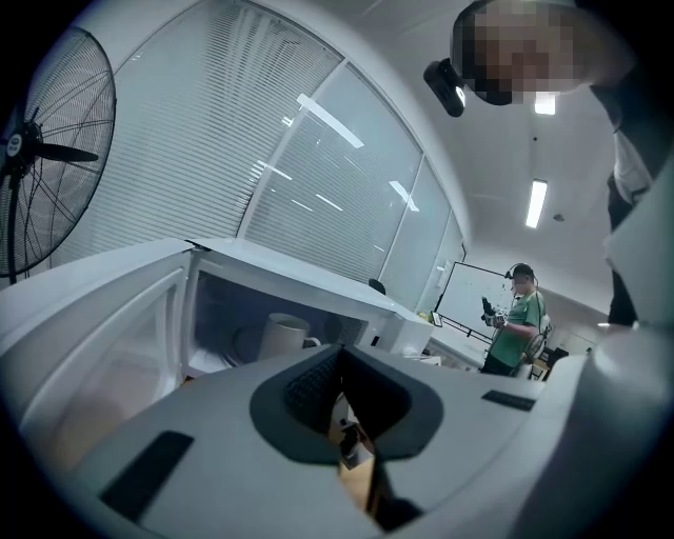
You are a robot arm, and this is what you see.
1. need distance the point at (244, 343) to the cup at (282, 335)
0.16 meters
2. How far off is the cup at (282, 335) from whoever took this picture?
0.24 meters
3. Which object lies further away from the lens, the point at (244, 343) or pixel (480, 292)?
pixel (480, 292)
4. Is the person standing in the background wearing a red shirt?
No, it's green.
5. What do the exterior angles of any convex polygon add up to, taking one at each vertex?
They always add up to 360 degrees.
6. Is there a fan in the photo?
Yes, there is.
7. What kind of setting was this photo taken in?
It was taken indoors, in a bright room with white walls and ceiling lights.
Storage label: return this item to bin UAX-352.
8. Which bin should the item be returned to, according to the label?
Bin UAX-352
